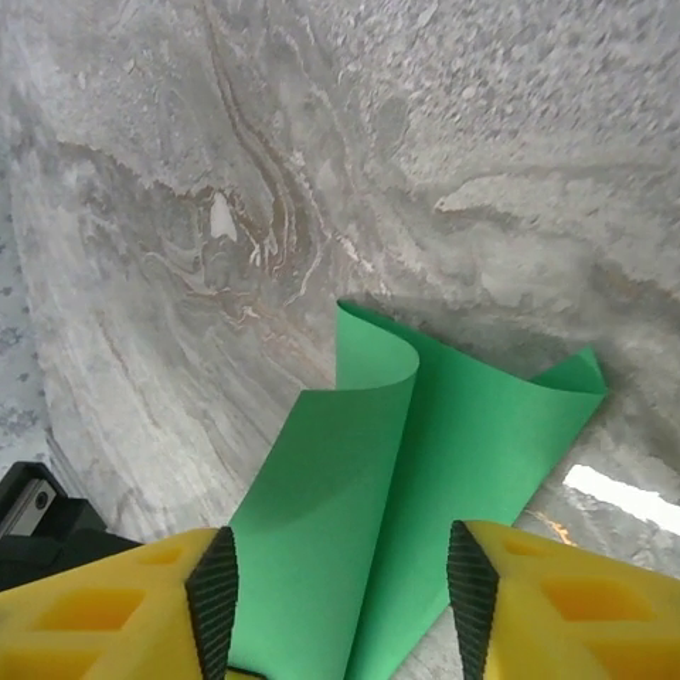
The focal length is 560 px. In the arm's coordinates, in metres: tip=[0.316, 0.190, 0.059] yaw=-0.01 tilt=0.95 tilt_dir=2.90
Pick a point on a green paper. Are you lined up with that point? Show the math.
Green paper: at (427, 438)
Going straight down, the gripper lands at: (500, 475)
Error right in the image ≈ -0.023 m
Error up in the image ≈ 0.001 m
Image right, in the arm's axes = (cos(yaw), sin(yaw)) = (cos(-0.01), sin(-0.01)) = (1.000, -0.010)
Image up, in the arm's axes = (-sin(yaw), cos(yaw)) = (0.010, 1.000)
Move = error right × image right + error up × image up = -0.023 × (1.000, -0.010) + 0.001 × (0.010, 1.000) = (-0.023, 0.001) m
New position = tip + move = (0.316, 0.190) + (-0.023, 0.001) = (0.293, 0.191) m
Length of the move = √((-0.023)² + 0.001²) = 0.023 m
Lined up (within 0.02 m)? 0.023 ≥ 0.02, so no
